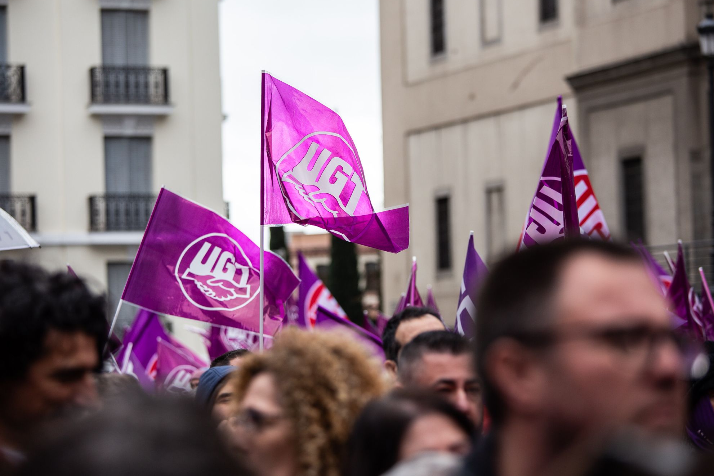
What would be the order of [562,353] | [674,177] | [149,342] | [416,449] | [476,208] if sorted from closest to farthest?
[562,353], [416,449], [149,342], [674,177], [476,208]

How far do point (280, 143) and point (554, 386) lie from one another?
419 inches

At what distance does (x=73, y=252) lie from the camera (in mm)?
56877

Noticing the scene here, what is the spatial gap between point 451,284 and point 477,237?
4.87ft

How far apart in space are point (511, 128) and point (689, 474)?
49286 millimetres

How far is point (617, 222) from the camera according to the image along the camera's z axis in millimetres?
46843

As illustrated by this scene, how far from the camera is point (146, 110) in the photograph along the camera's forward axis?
188 ft

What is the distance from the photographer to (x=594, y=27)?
47.9 metres

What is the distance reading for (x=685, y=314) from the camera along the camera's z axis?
59.8 ft

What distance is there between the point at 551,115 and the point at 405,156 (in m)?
8.38

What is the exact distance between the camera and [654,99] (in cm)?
4546

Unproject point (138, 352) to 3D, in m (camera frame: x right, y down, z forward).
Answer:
(-2.39, 1.25, 24.94)

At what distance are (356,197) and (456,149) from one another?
40.0m

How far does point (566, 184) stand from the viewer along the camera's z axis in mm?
13367

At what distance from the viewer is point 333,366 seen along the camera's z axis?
5043 millimetres

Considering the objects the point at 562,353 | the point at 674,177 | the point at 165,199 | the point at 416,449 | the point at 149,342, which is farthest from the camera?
the point at 674,177

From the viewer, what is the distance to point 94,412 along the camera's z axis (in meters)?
3.02

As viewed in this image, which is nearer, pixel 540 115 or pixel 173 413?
pixel 173 413

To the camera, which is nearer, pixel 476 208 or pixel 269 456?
pixel 269 456

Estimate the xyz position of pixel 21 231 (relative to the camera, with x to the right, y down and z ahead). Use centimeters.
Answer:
(-196, -4, 1327)

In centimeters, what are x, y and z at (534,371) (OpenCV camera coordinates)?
(28, 21, 360)

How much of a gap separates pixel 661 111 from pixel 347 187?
31.1 metres

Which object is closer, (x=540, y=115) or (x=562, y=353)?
(x=562, y=353)
